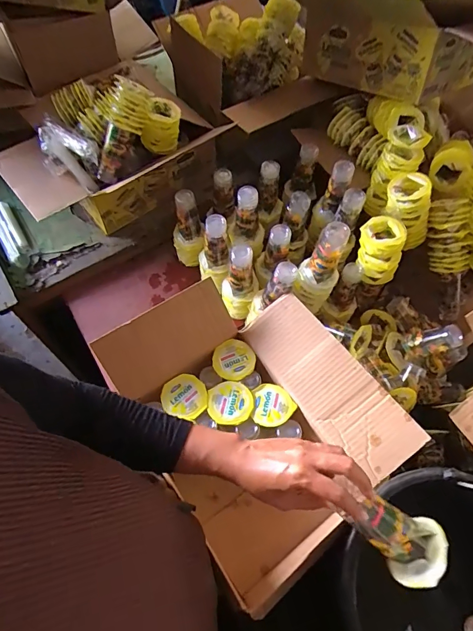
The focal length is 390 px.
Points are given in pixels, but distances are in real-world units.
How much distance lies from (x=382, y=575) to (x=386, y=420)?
0.21 meters

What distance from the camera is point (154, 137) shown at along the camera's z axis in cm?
77.5

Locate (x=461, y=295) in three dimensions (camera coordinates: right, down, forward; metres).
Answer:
(0.499, -0.044, 0.858)

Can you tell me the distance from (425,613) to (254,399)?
1.201 feet

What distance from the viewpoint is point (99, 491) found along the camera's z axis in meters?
0.32

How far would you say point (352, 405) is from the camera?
0.62 meters

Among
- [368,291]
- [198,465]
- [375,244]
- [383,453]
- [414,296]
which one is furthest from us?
[414,296]

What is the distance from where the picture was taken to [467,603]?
0.50 metres

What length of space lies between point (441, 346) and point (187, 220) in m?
0.54

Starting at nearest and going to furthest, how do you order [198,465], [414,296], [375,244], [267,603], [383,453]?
[198,465] → [267,603] → [383,453] → [375,244] → [414,296]

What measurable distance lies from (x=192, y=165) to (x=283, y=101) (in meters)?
0.33

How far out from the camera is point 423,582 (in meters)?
0.40

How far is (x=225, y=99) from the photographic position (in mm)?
991

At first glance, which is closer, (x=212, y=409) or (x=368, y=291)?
(x=212, y=409)

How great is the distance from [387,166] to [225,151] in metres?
0.37

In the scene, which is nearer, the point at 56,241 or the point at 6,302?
the point at 6,302

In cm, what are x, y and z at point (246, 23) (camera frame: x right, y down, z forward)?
(2.5, -72.5, 95.9)

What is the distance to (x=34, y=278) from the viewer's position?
0.84 metres

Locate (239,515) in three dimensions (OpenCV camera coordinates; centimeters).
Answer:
(0.5, 35.5, 68.6)

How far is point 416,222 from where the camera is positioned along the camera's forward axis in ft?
2.50

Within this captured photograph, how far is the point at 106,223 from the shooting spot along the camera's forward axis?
890 millimetres

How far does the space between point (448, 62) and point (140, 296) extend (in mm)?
804

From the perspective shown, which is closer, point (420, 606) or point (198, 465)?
point (198, 465)
